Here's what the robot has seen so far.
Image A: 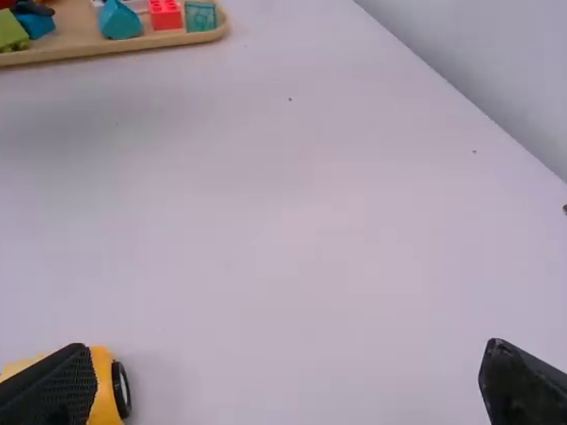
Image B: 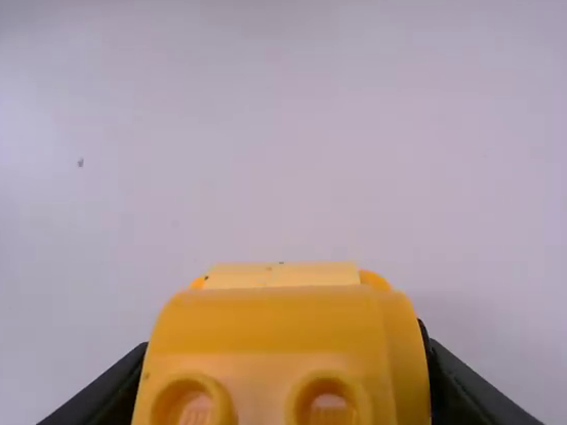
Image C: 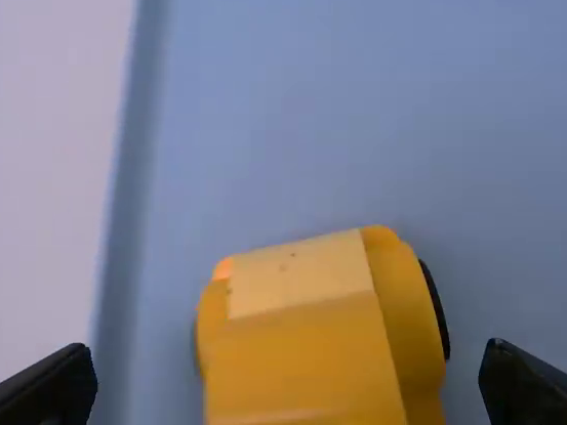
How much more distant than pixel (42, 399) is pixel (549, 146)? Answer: 1.8 in.
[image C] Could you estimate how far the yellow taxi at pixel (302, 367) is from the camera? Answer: 3.0 in.
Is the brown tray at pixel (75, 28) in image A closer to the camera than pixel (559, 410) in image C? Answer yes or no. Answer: No.
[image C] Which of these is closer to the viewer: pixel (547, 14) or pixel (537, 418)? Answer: Pixel (537, 418).
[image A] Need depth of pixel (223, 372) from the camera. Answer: 8.5 in.
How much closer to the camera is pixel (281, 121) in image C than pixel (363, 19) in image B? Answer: 2.2 in.
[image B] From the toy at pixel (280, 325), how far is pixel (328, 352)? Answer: 0.4 in.
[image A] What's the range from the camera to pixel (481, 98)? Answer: 16.9 in.
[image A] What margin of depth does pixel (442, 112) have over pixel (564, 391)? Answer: 13.0 in.
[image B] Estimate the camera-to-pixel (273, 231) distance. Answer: 5.3 in.
